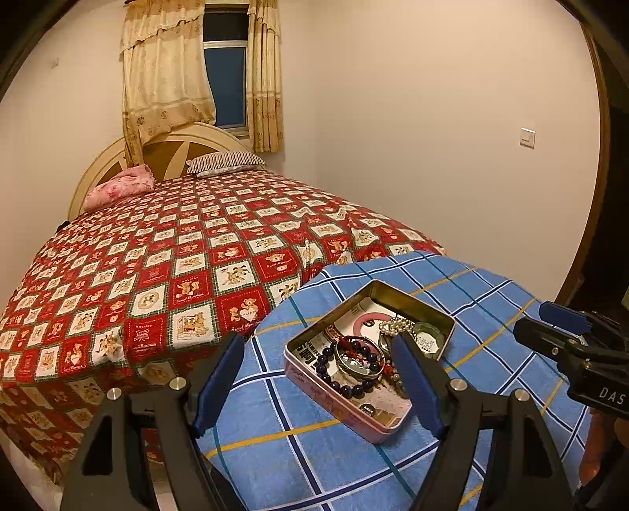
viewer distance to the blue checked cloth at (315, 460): 17.9 centimeters.
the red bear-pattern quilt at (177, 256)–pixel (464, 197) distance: 144.5 centimeters.
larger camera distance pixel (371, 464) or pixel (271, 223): Pixel (271, 223).
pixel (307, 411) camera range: 22.9 centimeters.
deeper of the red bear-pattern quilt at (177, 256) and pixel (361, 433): The red bear-pattern quilt at (177, 256).
